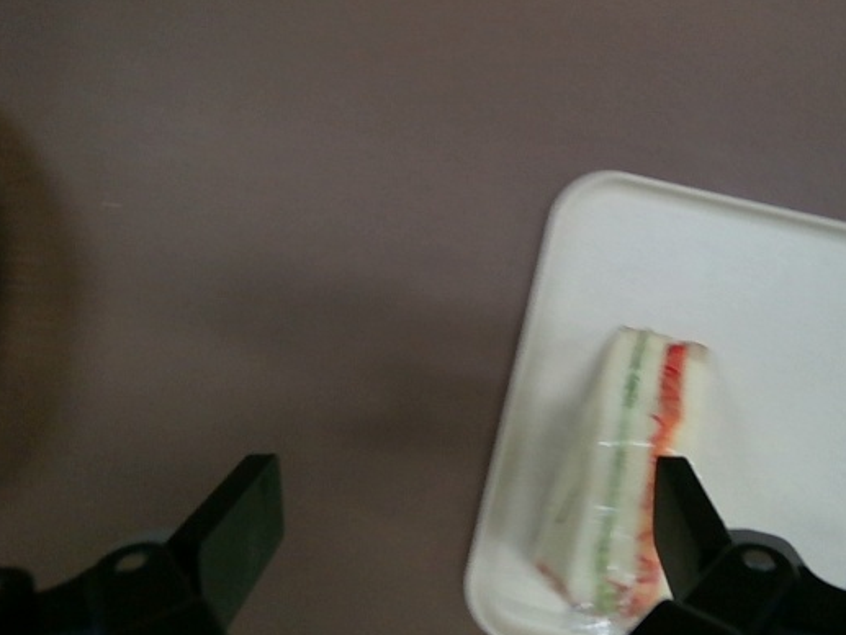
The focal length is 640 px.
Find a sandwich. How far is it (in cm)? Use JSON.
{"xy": [632, 473], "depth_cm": 28.7}
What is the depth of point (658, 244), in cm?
35.1
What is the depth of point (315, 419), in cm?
36.7
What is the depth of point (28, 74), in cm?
38.5
